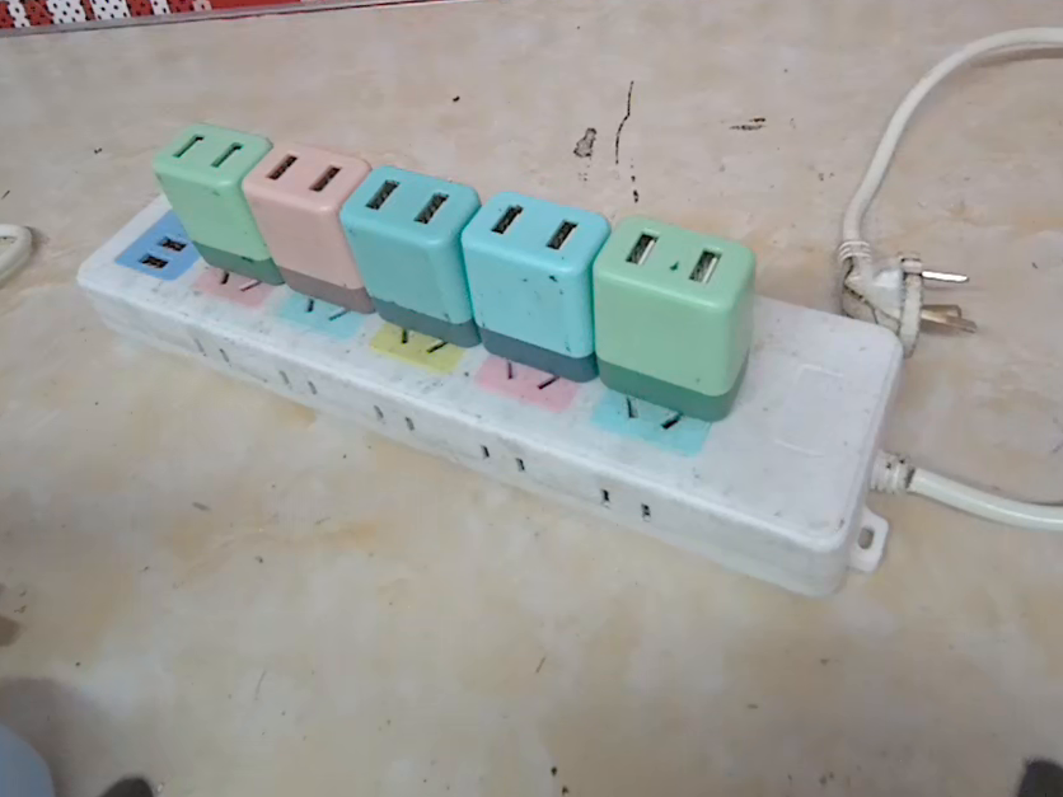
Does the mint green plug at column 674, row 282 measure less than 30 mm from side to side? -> nope
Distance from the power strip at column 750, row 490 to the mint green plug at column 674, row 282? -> 57 mm
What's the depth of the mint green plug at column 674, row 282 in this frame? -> Roughly 222 mm from the viewpoint.
